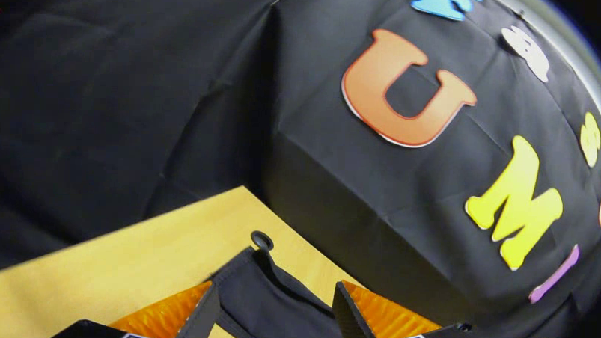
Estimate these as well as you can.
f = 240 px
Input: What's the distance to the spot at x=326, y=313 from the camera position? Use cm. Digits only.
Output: 32
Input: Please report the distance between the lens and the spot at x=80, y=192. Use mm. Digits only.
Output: 440
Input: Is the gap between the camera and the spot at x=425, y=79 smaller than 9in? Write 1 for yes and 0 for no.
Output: 0
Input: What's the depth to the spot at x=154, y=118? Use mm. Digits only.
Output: 495
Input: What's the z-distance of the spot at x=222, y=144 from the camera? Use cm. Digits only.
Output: 61
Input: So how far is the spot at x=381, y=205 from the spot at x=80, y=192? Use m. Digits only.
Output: 0.79
